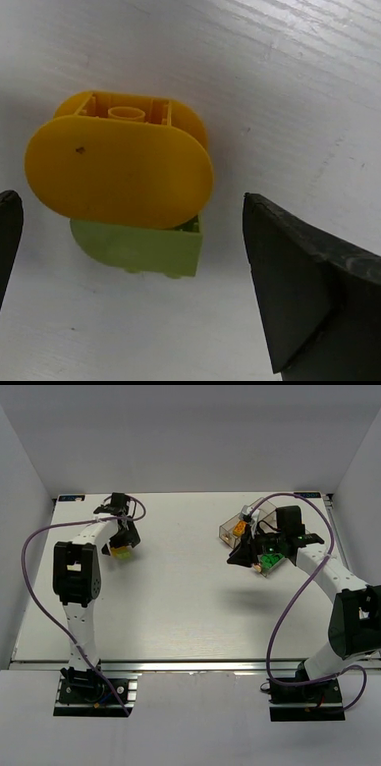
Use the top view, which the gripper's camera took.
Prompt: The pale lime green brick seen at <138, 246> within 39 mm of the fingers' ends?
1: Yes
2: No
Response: 1

